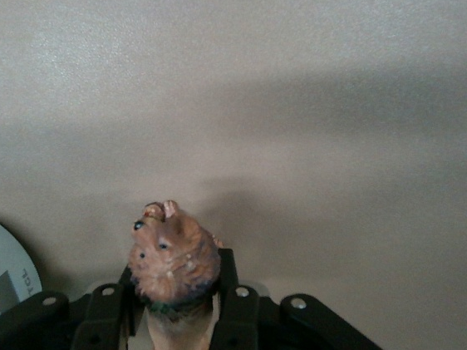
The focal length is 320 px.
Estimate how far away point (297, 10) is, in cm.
14.7
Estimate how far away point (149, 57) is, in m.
0.156
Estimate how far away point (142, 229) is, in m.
0.119
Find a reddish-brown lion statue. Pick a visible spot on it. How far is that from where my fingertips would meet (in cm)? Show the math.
Where the fingertips would meet: pixel (183, 280), depth ≈ 16.4 cm
Reddish-brown lion statue: pixel (174, 256), depth ≈ 11.4 cm
Forward = object depth − fingertip depth = 11.4 − 16.4 = -5.0 cm
Right of the fingertips ≈ 0.0 cm
Down from the fingertips ≈ -2.8 cm
Straight-line distance = √(forward² + right² + down²) = √((-5.0)² + 0.0² + (-2.8)²) = 5.7 cm
